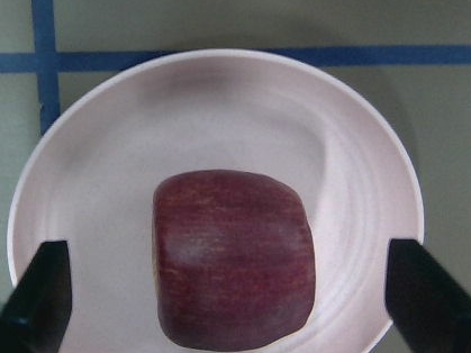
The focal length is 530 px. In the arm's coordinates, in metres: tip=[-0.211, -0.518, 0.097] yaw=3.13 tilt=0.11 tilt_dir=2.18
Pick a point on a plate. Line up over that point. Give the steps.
Plate: pixel (253, 111)
Going straight down, the gripper lands at: (209, 174)
Offset right in the picture ≈ 0.024 m
Offset up in the picture ≈ 0.017 m
Picture right, in the arm's axes = (cos(yaw), sin(yaw)) = (cos(3.13), sin(3.13)) = (-1.000, 0.012)
Picture up, in the arm's axes = (-sin(yaw), cos(yaw)) = (-0.012, -1.000)
Move = offset right × picture right + offset up × picture up = 0.024 × (-1.000, 0.012) + 0.017 × (-0.012, -1.000) = (-0.024, -0.017) m
Goal = tip + move = (-0.211, -0.518) + (-0.024, -0.017) = (-0.235, -0.535) m
Distance to move = √((-0.024)² + (-0.017)²) = 0.029 m
Lined up before the move (within 0.02 m)? 0.029 ≥ 0.02, so no
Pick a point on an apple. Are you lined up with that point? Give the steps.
Apple: pixel (233, 252)
Going straight down, the gripper lands at: (209, 174)
Offset right in the picture ≈ 0.006 m
Offset up in the picture ≈ -0.019 m
Picture right, in the arm's axes = (cos(yaw), sin(yaw)) = (cos(3.13), sin(3.13)) = (-1.000, 0.012)
Picture up, in the arm's axes = (-sin(yaw), cos(yaw)) = (-0.012, -1.000)
Move = offset right × picture right + offset up × picture up = 0.006 × (-1.000, 0.012) + (-0.019) × (-0.012, -1.000) = (-0.006, 0.019) m
Goal = tip + move = (-0.211, -0.518) + (-0.006, 0.019) = (-0.217, -0.499) m
Distance to move = √((-0.006)² + 0.019²) = 0.01992 m
Lined up (within 0.02 m)? 0.01992 < 0.02, so yes
